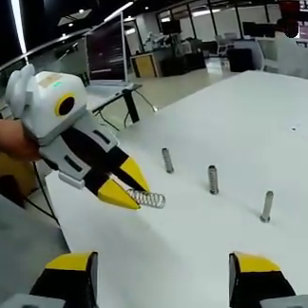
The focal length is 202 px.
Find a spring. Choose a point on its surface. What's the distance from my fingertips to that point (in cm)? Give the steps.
Where the fingertips would meet: pixel (164, 259), depth ≈ 12.5 cm
Spring: pixel (151, 199), depth ≈ 21.7 cm
Forward = object depth − fingertip depth = 21.7 − 12.5 = 9.2 cm
Right of the fingertips ≈ -1.2 cm
Down from the fingertips ≈ -2.7 cm
Distance = √(forward² + right² + down²) = √(9.2² + (-1.2)² + (-2.7)²) = 9.7 cm
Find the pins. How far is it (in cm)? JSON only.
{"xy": [212, 179], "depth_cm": 33.2}
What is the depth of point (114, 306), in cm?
22.4
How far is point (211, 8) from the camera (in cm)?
429.1
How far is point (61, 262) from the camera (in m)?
0.084
